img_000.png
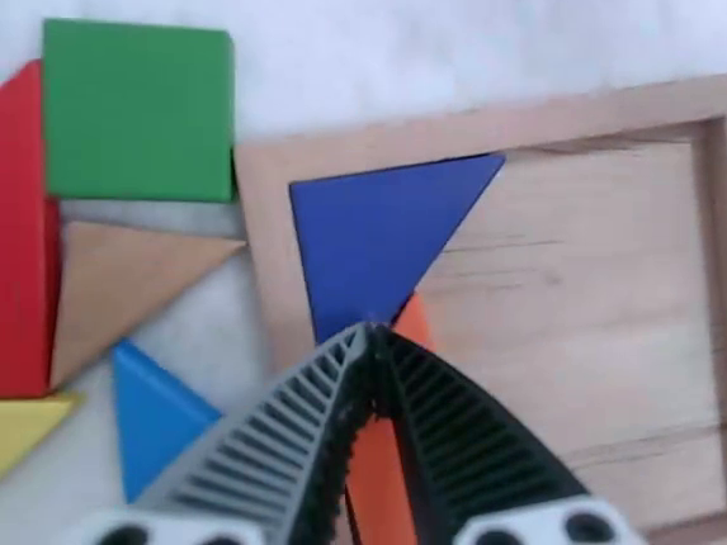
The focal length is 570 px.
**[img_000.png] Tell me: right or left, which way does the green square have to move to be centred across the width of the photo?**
right

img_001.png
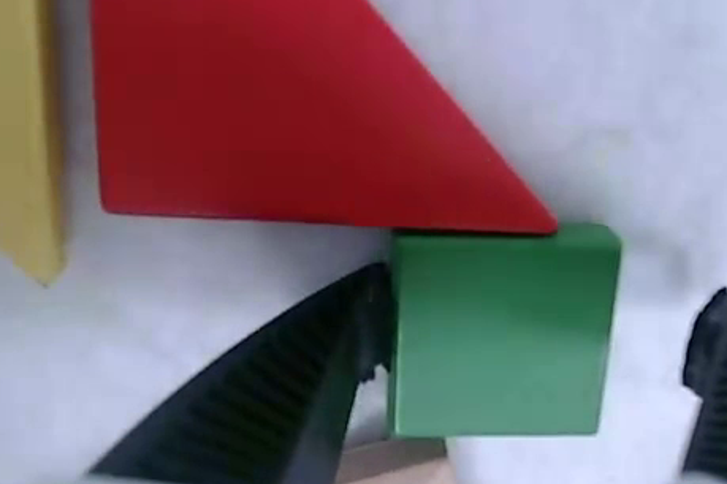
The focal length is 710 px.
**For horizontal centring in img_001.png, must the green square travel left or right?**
left

